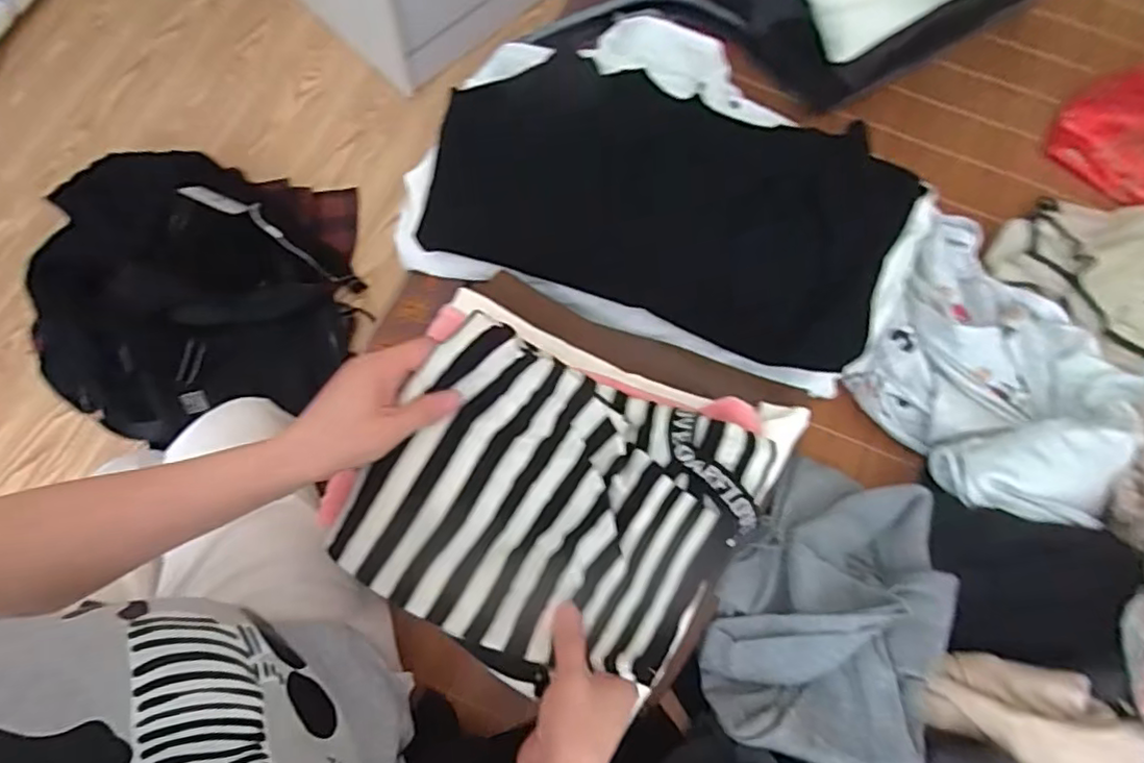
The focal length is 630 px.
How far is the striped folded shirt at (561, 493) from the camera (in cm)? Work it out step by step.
Opposite edges: (335, 479), (680, 663)
True size ≈ 28.8 cm
Size in the image = √((680 - 335)² + (663 - 479)²) = 391 px
Distance from the camera = focal length · true size / size in the image = 630 · 28.8 / 391 = 46.4 cm
